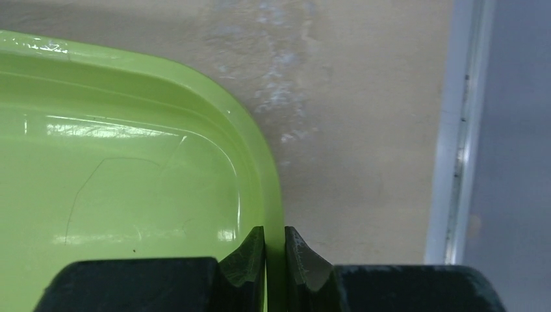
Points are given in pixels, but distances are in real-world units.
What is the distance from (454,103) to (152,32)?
0.244 metres

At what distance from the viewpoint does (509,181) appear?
0.751 feet

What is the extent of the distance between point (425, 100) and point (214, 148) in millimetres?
167

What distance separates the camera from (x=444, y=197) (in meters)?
0.233

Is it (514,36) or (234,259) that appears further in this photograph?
(514,36)

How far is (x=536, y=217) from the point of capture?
22.3 centimetres

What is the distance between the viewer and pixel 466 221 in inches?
9.40

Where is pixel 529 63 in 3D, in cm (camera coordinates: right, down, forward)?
(19.6, -7.6, 22.0)

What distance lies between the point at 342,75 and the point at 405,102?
5.4 centimetres

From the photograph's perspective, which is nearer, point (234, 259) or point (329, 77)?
point (234, 259)

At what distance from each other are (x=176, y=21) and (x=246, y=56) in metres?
0.055

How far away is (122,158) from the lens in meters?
0.200

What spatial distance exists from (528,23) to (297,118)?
0.651 ft

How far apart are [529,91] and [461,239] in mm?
130

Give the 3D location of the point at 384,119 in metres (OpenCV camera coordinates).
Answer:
(0.081, -0.031, 0.220)

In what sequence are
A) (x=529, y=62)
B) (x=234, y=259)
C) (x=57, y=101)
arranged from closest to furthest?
(x=234, y=259)
(x=57, y=101)
(x=529, y=62)

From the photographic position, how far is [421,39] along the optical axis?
0.217 metres

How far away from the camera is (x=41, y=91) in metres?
0.184

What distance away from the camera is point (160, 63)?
5.26 inches

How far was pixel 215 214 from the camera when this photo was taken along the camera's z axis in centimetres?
20.4

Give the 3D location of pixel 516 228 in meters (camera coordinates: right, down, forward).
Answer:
(0.193, 0.056, 0.227)

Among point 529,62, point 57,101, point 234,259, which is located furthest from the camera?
point 529,62

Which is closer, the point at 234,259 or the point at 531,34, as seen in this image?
the point at 234,259
